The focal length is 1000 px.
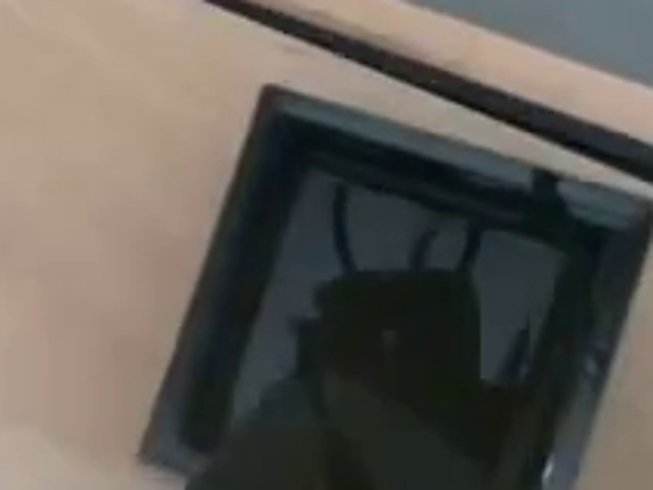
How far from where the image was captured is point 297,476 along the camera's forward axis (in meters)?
0.079

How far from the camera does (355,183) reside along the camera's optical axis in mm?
168

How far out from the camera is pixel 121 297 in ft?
0.559

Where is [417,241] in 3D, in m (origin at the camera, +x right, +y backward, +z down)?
(0.014, -0.166, -0.001)

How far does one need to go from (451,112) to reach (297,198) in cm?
2.9

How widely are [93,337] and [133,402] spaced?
0.52 inches

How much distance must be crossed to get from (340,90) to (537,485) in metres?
0.071

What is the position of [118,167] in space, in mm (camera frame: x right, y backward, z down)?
(-37, -173, -13)

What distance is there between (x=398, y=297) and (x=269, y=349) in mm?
23

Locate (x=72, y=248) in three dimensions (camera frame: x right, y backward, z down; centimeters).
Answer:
(-4.5, -17.2, 0.0)

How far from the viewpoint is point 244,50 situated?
0.173 meters

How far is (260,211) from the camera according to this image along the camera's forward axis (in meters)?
0.167

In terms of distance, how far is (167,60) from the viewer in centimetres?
17.4

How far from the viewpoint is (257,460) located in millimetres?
82

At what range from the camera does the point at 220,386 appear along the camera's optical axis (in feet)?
0.543

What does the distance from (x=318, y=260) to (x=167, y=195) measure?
2.9 centimetres

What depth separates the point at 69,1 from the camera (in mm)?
176
